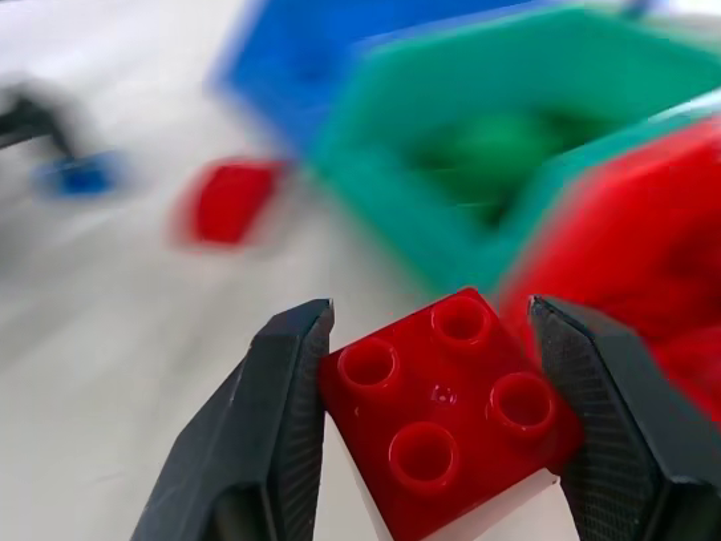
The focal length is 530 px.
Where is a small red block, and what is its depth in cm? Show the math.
Location: (446, 419)
Edge pixels: (356, 476), (548, 382)
Size in the image = sqrt((548 - 356)**2 + (476 - 382)**2) = 214 px
Real size ~ 3.1 cm
Distance from the camera = focal length * real size / size in the image = 530 * 3.1 / 214 = 7.7 cm
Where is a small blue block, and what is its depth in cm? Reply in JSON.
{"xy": [81, 174], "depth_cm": 27.5}
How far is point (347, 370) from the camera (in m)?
0.085
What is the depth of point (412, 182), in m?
0.216
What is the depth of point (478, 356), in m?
0.086
